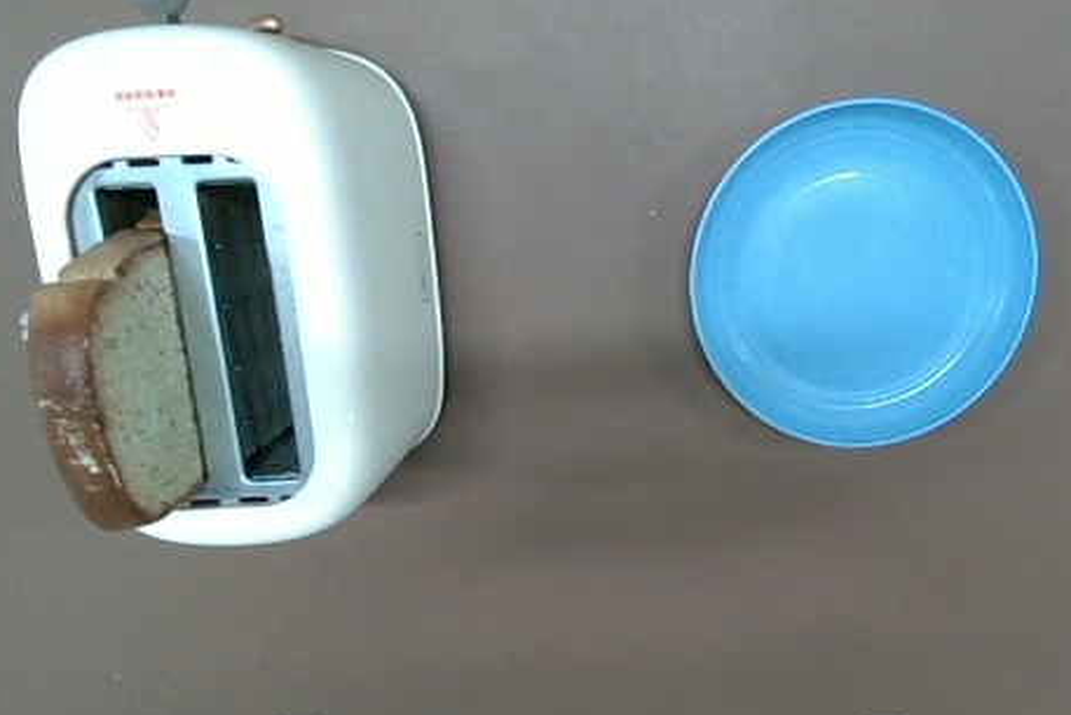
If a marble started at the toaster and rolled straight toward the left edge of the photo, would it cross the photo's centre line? no
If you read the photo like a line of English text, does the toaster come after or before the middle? before
